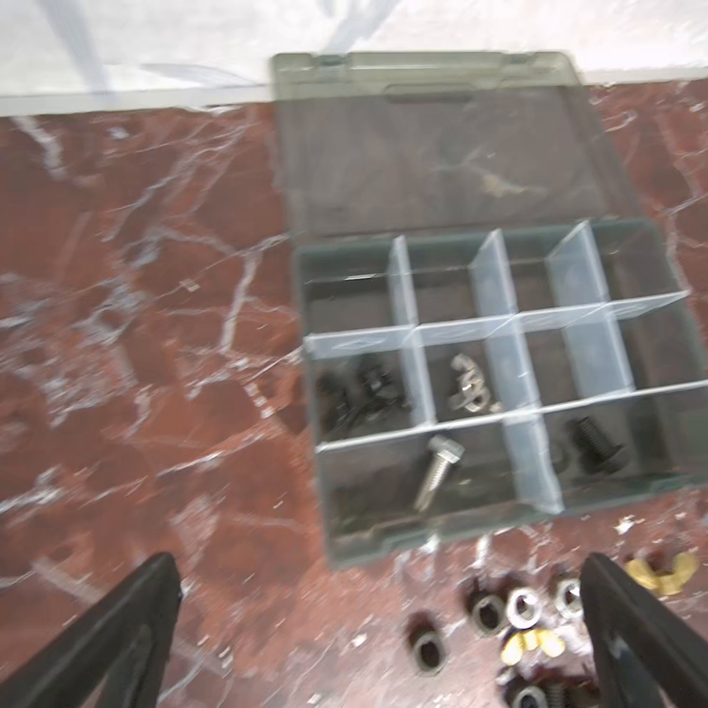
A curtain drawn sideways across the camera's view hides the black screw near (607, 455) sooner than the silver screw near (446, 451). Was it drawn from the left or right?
right
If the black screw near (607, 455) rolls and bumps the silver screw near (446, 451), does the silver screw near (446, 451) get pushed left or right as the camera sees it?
left
